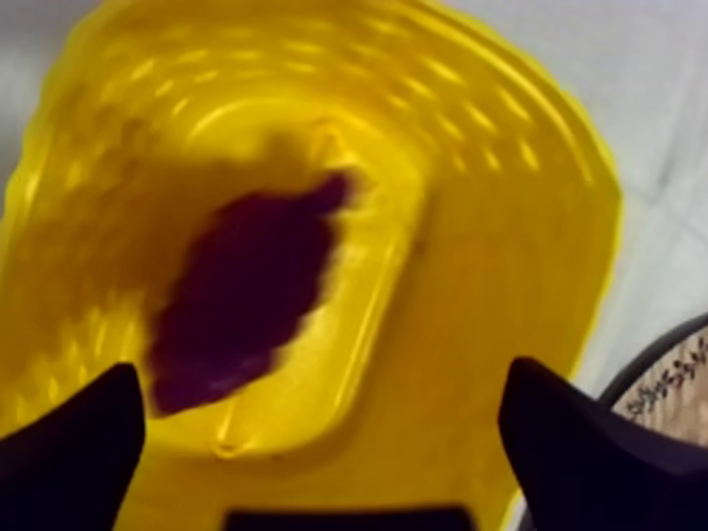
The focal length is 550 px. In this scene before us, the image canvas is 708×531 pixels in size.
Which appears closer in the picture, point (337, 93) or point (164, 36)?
point (164, 36)

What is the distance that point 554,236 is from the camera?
19.4 cm

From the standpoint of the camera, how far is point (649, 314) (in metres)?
0.306

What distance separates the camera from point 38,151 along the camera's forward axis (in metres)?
0.136

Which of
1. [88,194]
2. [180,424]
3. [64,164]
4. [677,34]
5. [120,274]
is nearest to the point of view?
[64,164]

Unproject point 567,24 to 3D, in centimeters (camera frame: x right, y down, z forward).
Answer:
(12.5, -13.8, 27.6)

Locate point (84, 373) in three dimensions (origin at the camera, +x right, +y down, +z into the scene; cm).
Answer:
(-11.9, 4.8, 21.8)

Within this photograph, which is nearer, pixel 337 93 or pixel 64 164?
pixel 64 164

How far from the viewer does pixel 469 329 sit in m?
0.228

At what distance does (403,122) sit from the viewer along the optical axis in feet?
0.825

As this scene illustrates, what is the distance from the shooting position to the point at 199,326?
255 millimetres

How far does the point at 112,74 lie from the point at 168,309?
124 mm

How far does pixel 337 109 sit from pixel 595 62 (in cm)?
15.8

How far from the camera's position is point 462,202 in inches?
9.88

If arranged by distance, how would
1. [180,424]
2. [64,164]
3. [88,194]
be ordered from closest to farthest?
[64,164] → [88,194] → [180,424]

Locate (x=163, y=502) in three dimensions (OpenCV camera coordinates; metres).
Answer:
(-0.088, 0.112, 0.230)

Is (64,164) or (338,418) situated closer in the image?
(64,164)

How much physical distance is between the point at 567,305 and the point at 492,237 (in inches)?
2.19

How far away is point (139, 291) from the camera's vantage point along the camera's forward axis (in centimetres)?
24.5

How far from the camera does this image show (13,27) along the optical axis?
9.04 inches

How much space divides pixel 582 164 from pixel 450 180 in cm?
8.9

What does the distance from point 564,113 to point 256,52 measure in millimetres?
125

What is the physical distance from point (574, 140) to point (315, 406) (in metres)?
0.180
